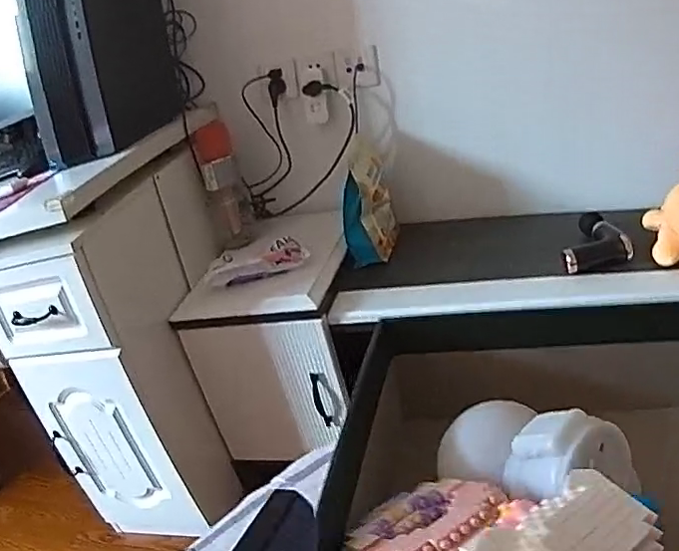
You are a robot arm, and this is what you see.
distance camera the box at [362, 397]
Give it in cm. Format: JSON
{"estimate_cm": 22.6}
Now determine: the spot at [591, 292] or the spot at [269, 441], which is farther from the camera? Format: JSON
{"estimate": "spot at [269, 441]"}
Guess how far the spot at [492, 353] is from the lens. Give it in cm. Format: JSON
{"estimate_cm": 25.0}
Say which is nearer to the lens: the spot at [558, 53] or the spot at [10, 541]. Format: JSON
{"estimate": "spot at [558, 53]"}
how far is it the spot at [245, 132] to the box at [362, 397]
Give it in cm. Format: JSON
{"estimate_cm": 116.0}
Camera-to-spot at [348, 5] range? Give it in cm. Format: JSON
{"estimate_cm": 115.6}
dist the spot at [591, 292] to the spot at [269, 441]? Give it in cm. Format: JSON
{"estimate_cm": 69.2}
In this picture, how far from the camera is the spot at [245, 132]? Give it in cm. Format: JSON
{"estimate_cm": 130.9}
